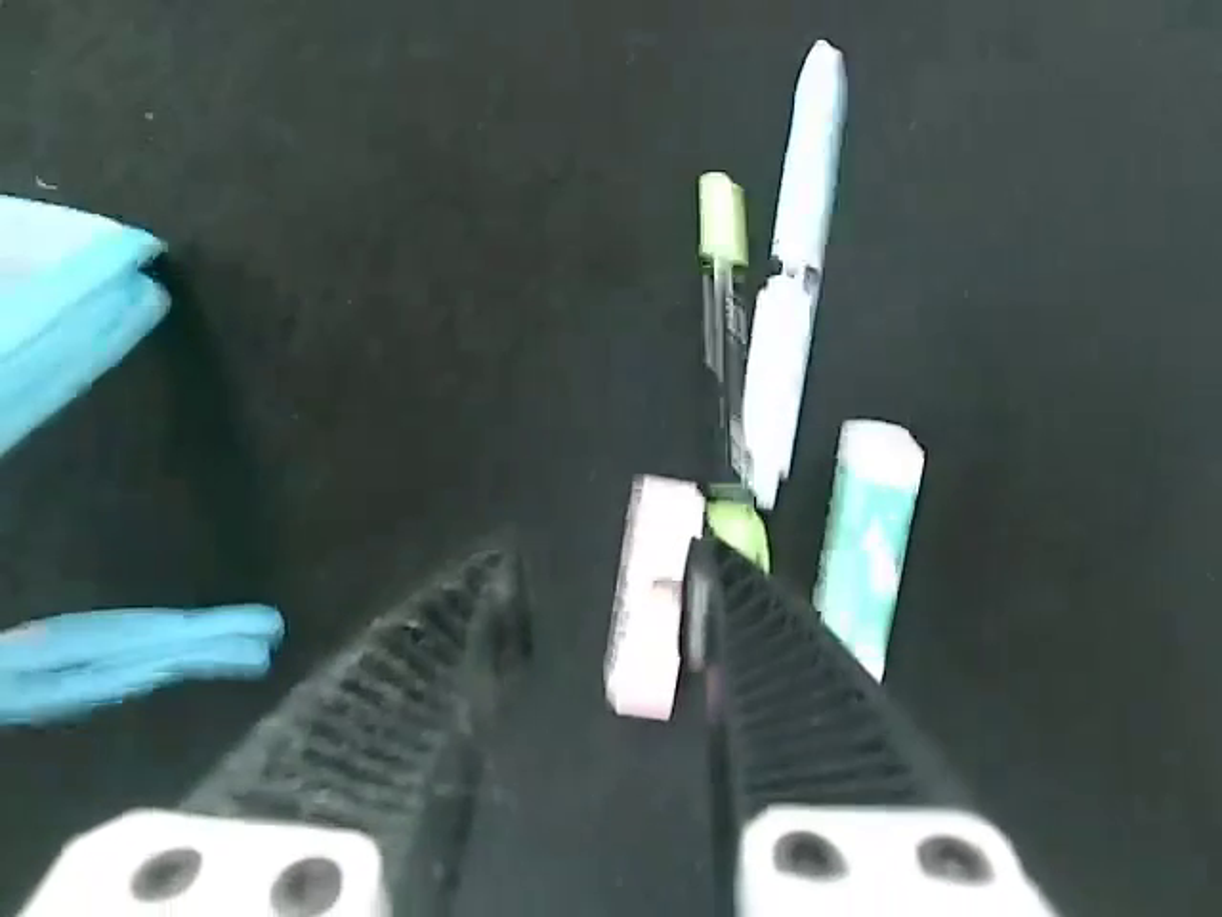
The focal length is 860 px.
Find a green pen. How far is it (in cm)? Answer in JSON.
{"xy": [724, 287], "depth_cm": 26.6}
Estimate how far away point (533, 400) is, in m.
0.254
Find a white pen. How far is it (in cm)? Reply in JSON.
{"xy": [787, 308], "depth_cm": 26.3}
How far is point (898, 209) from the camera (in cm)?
27.7
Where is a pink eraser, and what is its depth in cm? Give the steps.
Position in the image: (648, 593)
Opposite edges: (632, 717), (672, 478)
Apparent size = sqrt((672 - 632)^2 + (717 - 478)^2) = 242 px
Real size ≈ 6.9 cm
Depth = focal length * real size / apparent size = 860 * 6.9 / 242 = 24.5 cm
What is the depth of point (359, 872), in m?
0.074
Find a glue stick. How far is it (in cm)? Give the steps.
Position in the image: (862, 533)
Opposite edges: (824, 539), (905, 555)
Apparent size = sqrt((905 - 824)^2 + (555 - 539)^2) = 83 px
Real size ≈ 2.3 cm
Depth = focal length * real size / apparent size = 860 * 2.3 / 83 = 23.8 cm
